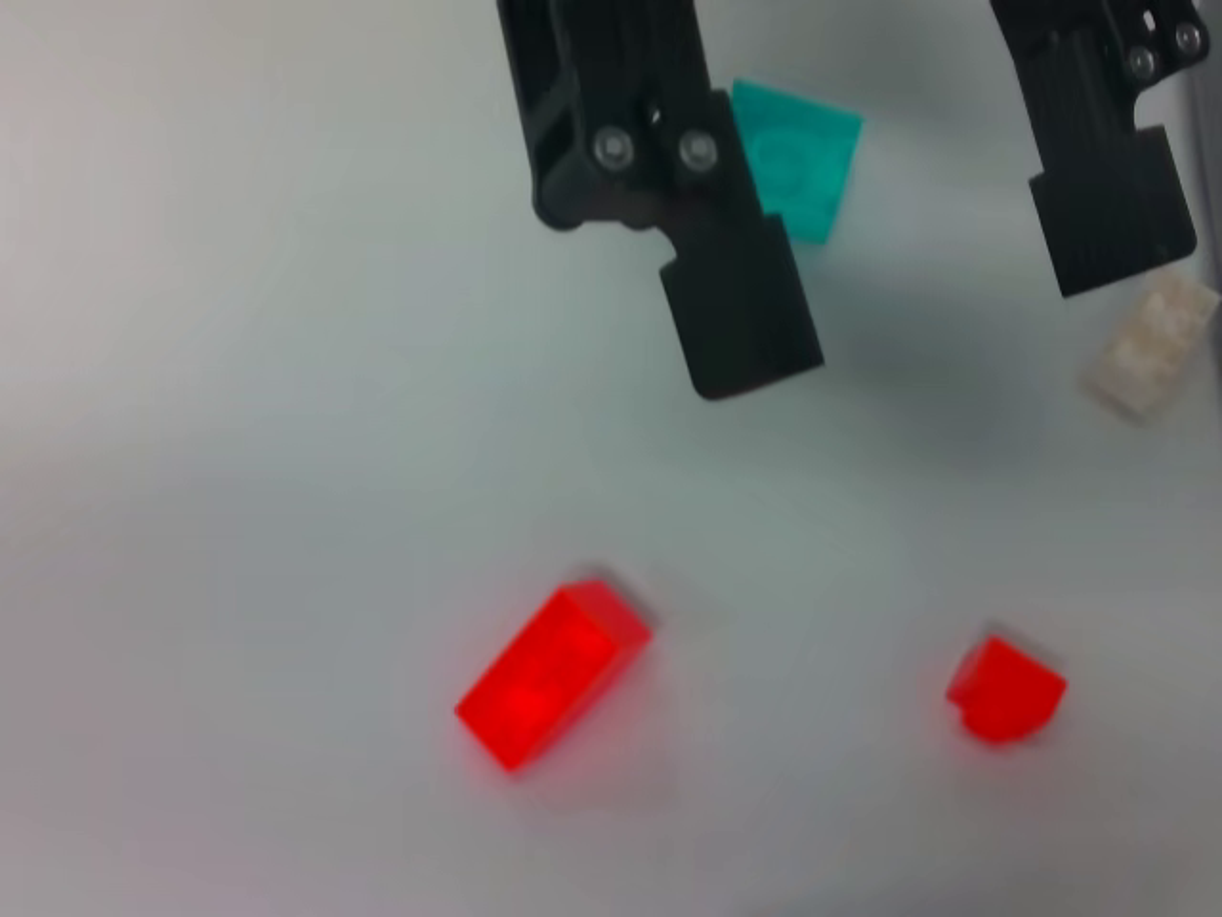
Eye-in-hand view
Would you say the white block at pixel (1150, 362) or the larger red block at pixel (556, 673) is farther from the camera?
The white block sits farther back.
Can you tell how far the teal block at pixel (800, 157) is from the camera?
Maybe 26.1 cm.
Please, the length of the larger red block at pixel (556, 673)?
Around 4.0 cm, longest side.
